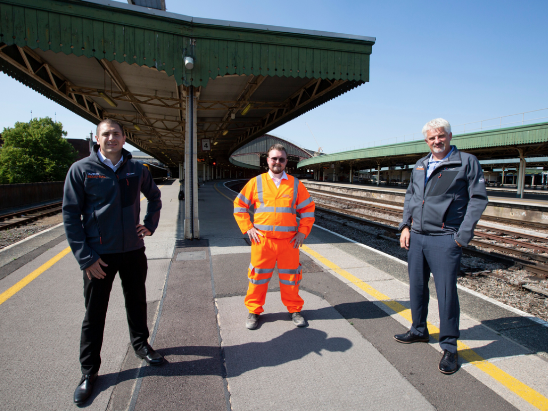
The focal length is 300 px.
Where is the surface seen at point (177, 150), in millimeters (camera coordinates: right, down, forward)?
(-8857, -5115, 27753)

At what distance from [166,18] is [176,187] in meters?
24.0

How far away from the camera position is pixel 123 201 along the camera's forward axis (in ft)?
7.85

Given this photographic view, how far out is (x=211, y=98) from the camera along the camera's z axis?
1129cm

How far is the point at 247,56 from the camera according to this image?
20.7ft

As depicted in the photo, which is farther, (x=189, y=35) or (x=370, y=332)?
(x=189, y=35)

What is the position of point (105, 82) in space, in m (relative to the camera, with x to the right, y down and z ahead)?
(-5.04, -3.69, 9.04)

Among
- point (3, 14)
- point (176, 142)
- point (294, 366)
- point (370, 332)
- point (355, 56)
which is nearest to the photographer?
point (294, 366)

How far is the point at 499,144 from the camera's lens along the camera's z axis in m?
20.6

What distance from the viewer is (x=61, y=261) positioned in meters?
5.21

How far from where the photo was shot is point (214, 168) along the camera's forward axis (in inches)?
2352

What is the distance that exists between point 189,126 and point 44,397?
570 centimetres

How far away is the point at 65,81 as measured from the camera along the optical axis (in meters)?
9.08

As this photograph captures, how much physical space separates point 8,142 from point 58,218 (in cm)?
3917

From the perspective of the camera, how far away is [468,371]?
2423mm

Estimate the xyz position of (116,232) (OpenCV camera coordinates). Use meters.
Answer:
(-1.22, 0.21, 2.35)

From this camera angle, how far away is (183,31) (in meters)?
5.94

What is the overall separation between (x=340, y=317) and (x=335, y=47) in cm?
586

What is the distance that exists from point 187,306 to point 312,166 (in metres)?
64.5

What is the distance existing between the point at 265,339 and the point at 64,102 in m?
10.9

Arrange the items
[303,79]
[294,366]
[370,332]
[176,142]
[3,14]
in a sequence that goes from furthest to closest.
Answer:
[176,142] → [303,79] → [3,14] → [370,332] → [294,366]

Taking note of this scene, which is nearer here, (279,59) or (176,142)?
(279,59)

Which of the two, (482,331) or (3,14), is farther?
(3,14)
